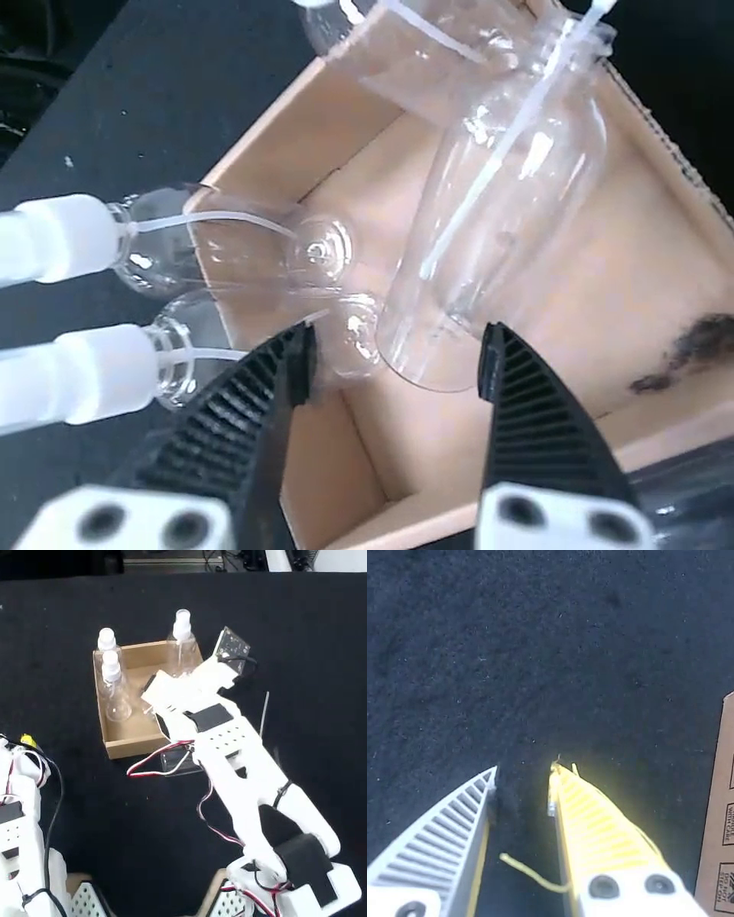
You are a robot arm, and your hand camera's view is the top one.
Give me the depth of the box seen at x=586, y=309. (in cm) Just the number.
Answer: 17.6
What distance separates the spot at x=571, y=244 from the camera (cm)? Just the number.
Answer: 17.8
which of the spot at x=327, y=421 and the spot at x=185, y=210 does the camera see from farther away
Answer: spot at x=327, y=421
Which sits in front relative to the camera, the spot at x=421, y=465 or the spot at x=690, y=69?
Answer: spot at x=690, y=69
So which is further, the spot at x=380, y=271 or the spot at x=591, y=491?
Answer: spot at x=380, y=271
Between the spot at x=185, y=210 and the box seen at x=586, y=309, how far is it (cm)? Just the number.
Answer: 14.0
